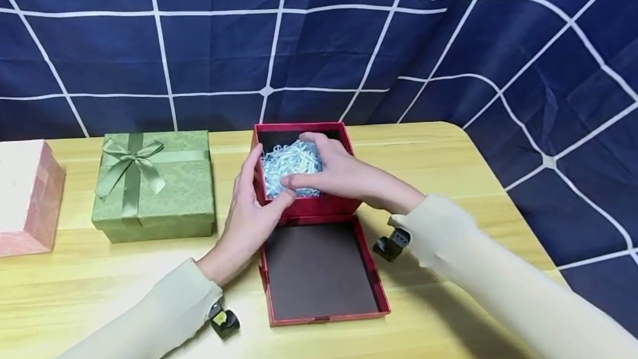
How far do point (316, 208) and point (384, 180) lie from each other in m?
0.129

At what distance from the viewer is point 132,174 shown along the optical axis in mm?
435

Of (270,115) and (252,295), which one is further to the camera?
(270,115)

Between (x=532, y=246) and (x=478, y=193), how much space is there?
114mm

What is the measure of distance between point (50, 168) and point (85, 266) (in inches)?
6.51

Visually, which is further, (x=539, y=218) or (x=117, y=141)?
(x=539, y=218)

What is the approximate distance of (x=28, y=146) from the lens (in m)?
0.422

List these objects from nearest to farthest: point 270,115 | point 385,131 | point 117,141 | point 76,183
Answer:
point 117,141, point 76,183, point 270,115, point 385,131

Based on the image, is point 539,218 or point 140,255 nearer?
point 140,255

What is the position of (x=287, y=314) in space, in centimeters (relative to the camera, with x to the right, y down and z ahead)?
(-4.4, 19.8, 49.1)

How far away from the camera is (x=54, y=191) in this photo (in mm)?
461

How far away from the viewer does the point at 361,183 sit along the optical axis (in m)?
0.438

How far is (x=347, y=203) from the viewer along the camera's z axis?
1.821ft

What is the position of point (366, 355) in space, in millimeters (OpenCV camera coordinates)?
(56, 245, 497)

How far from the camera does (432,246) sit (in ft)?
1.359

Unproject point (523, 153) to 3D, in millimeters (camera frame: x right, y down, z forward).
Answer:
(329, -50, 665)

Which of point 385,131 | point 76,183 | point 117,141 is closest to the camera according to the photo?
point 117,141

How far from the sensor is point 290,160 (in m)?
0.538

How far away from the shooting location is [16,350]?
389 millimetres

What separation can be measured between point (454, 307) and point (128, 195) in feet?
1.550

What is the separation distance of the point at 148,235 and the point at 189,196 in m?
0.091

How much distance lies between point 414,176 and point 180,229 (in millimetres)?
424

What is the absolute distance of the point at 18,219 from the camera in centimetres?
37.1
